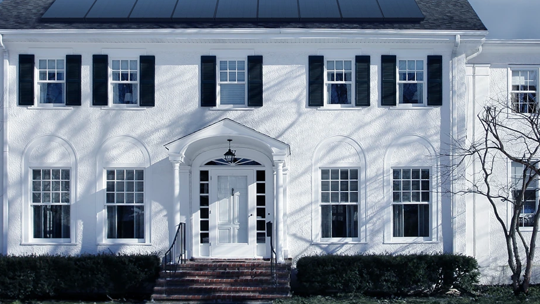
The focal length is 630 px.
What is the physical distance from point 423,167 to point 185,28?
263 inches

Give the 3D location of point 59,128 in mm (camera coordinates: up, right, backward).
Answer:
(578, -5105, -15647)

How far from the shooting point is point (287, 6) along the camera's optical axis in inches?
639

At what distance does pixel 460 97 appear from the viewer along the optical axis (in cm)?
1526

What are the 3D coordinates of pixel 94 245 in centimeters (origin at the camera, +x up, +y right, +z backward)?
(-224, -422, -1553)

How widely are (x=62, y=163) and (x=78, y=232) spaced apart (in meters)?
1.72

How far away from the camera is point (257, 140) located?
14536 mm

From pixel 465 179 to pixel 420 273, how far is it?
2.76m

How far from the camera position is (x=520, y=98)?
1554cm

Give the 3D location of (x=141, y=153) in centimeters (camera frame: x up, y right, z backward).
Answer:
(-3, -312, -1557)

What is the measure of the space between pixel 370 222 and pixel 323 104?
3092 mm

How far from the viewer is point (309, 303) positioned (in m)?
13.0

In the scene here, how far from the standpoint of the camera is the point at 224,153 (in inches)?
615

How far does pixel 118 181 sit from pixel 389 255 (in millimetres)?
6775

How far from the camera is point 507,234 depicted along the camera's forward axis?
1344 cm

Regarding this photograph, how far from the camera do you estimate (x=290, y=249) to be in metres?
15.3

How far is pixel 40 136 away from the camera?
617 inches

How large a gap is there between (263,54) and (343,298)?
608 centimetres
